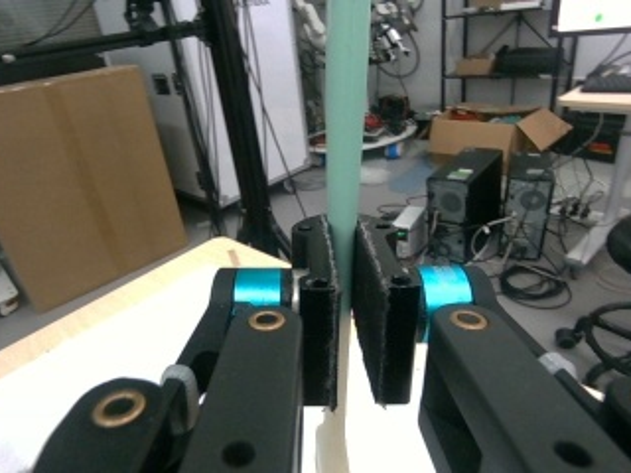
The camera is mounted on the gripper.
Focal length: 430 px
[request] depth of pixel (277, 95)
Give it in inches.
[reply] Its depth is about 97.1 in.
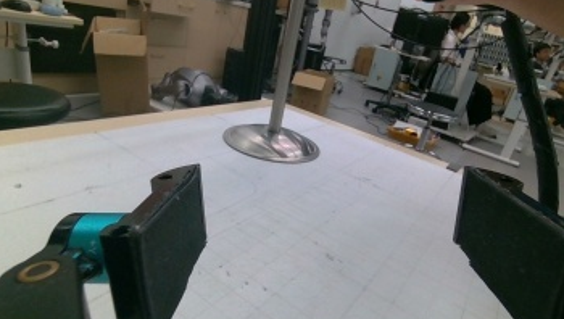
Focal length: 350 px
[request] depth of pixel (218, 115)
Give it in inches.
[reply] Its depth is about 24.4 in.
